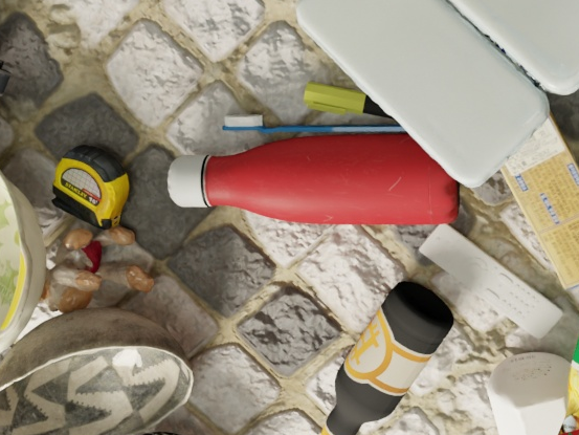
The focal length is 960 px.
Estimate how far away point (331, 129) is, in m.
0.784
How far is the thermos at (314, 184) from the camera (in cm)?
78.4
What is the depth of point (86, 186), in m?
0.817
